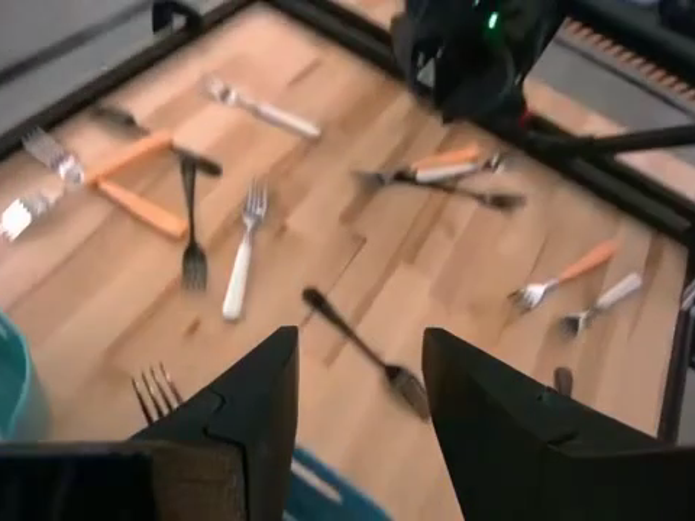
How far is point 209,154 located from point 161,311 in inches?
8.12

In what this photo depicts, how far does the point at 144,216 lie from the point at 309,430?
0.271m

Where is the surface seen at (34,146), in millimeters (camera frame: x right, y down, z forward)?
(-337, -122, 482)

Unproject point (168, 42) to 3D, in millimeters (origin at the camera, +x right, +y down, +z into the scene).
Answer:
(-239, -291, 611)

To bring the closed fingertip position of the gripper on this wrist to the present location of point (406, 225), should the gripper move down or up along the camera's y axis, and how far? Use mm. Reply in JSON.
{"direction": "up", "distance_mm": 62}

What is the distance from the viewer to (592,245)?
2.029 ft

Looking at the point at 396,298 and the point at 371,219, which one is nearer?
the point at 396,298

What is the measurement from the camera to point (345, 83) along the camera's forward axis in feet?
2.204

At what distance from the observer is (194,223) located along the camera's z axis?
0.493 metres

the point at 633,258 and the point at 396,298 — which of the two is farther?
the point at 633,258

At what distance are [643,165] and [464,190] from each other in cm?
31.4

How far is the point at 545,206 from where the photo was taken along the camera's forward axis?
63.6cm

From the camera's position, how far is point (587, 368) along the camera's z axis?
52.0 cm

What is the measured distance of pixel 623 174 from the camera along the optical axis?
0.682 meters

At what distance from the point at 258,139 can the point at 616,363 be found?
487 mm

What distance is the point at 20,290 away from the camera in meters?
0.412

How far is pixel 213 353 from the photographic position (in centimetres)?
42.8

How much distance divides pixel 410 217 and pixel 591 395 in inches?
10.75

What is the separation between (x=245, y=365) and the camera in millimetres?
82

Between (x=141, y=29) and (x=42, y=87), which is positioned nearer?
(x=42, y=87)

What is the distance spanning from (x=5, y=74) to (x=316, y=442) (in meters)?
1.882

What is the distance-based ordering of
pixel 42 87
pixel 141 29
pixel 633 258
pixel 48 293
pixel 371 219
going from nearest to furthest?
pixel 48 293, pixel 371 219, pixel 633 258, pixel 42 87, pixel 141 29

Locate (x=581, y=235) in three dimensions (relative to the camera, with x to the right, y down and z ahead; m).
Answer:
(0.301, -0.033, 0.623)

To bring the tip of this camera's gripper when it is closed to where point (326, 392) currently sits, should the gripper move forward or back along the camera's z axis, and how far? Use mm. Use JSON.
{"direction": "forward", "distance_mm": 327}

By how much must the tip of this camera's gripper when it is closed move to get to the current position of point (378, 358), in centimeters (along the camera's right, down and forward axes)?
(2.6, 7.6, 35.5)

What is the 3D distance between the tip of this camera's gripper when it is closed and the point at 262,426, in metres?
0.046

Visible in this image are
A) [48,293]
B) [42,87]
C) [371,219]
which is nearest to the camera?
[48,293]
